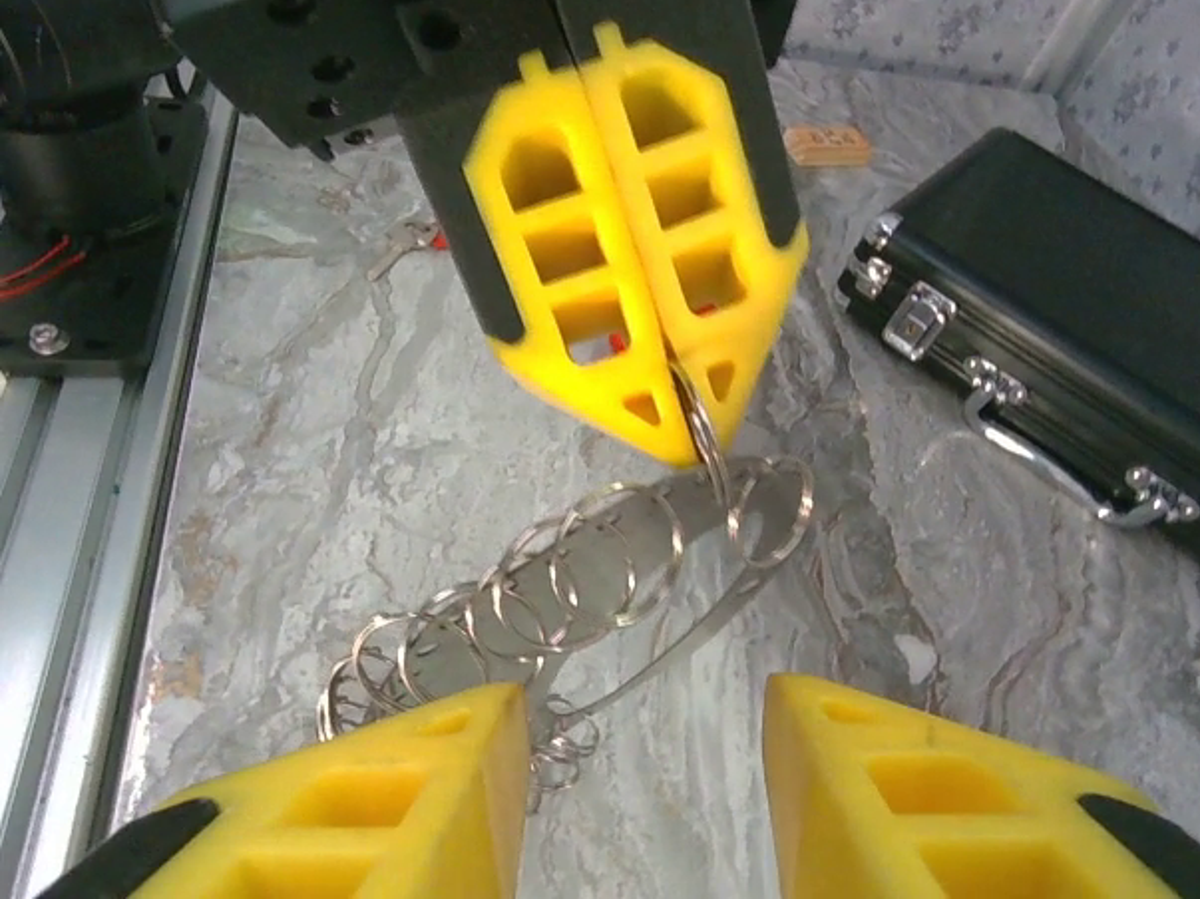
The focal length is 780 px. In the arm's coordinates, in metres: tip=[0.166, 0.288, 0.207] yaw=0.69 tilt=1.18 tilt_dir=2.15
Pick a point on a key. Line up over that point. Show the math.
Key: pixel (408, 237)
Spot straight below the gripper: below the picture
Offset right in the picture ≈ -0.082 m
Offset up in the picture ≈ 0.315 m
Picture right, in the arm's axes = (cos(yaw), sin(yaw)) = (cos(0.69), sin(0.69)) = (0.771, 0.637)
Picture up, in the arm's axes = (-sin(yaw), cos(yaw)) = (-0.637, 0.771)
Move = offset right × picture right + offset up × picture up = -0.082 × (0.771, 0.637) + 0.315 × (-0.637, 0.771) = (-0.264, 0.191) m
Target = tip + move = (0.166, 0.288) + (-0.264, 0.191) = (-0.098, 0.479) m
Length of the move = √((-0.264)² + 0.191²) = 0.326 m
Lined up before the move (within 0.02 m)? 0.326 ≥ 0.02, so no
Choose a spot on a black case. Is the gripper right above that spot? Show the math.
Black case: pixel (1103, 343)
Spot straight below the gripper: below the picture
Offset right in the picture ≈ 0.266 m
Offset up in the picture ≈ 0.246 m
Picture right, in the arm's axes = (cos(yaw), sin(yaw)) = (cos(0.69), sin(0.69)) = (0.771, 0.637)
Picture up, in the arm's axes = (-sin(yaw), cos(yaw)) = (-0.637, 0.771)
Move = offset right × picture right + offset up × picture up = 0.266 × (0.771, 0.637) + 0.246 × (-0.637, 0.771) = (0.048, 0.359) m
Target = tip + move = (0.166, 0.288) + (0.048, 0.359) = (0.214, 0.647) m
Length of the move = √(0.048² + 0.359²) = 0.362 m
Lined up (within 0.02 m)? 0.362 ≥ 0.02, so no
